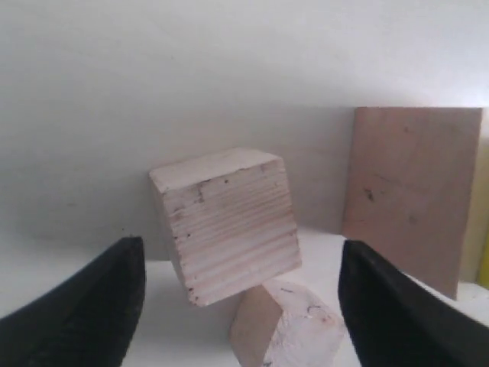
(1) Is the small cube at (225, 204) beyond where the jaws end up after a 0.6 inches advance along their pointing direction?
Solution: Yes
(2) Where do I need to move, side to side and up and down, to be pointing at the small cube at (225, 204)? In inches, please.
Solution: 0.3 inches left and 0.3 inches up, then it's aligned.
